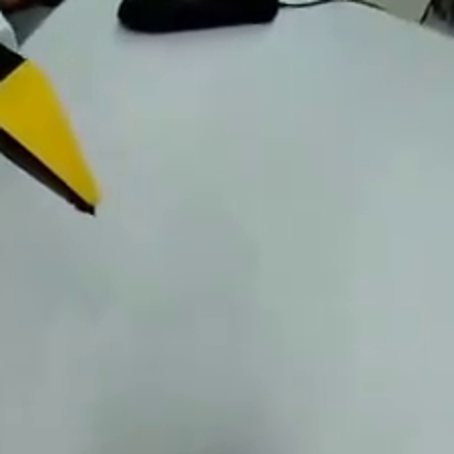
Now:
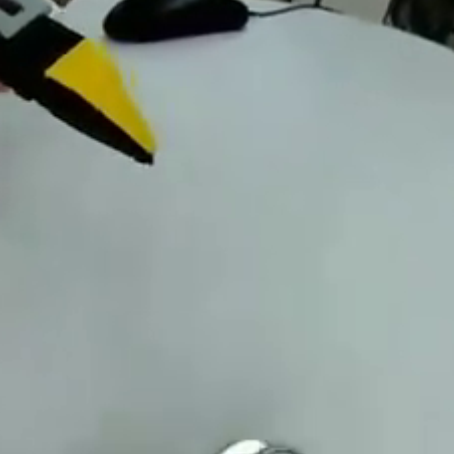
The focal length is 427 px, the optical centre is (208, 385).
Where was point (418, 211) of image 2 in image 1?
[435, 252]
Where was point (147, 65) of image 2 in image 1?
[158, 60]
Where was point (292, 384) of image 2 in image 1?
[275, 447]
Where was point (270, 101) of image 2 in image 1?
[284, 110]
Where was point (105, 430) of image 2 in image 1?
out of view
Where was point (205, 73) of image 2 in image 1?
[215, 72]
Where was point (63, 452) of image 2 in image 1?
out of view
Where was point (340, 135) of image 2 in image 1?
[358, 155]
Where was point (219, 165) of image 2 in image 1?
[221, 188]
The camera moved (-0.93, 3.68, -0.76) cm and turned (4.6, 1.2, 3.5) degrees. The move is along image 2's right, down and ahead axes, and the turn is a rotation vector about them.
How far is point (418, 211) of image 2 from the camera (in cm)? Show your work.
In image 1: (435, 252)
Lens distortion: too large to triangulate
Estimated depth ≈ 19.9 cm
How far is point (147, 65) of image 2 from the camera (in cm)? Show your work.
In image 1: (158, 60)
Lens distortion: too large to triangulate
Estimated depth ≈ 22.9 cm
